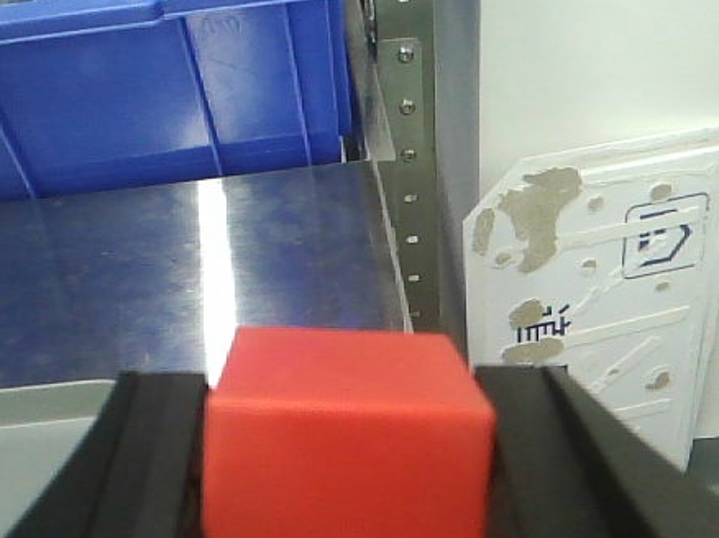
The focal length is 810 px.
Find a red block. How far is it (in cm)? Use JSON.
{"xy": [347, 440], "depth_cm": 8.7}
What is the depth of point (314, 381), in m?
0.091
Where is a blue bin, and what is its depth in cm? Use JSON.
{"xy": [186, 51], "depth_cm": 51.3}
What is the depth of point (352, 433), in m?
0.087
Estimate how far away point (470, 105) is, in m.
0.809
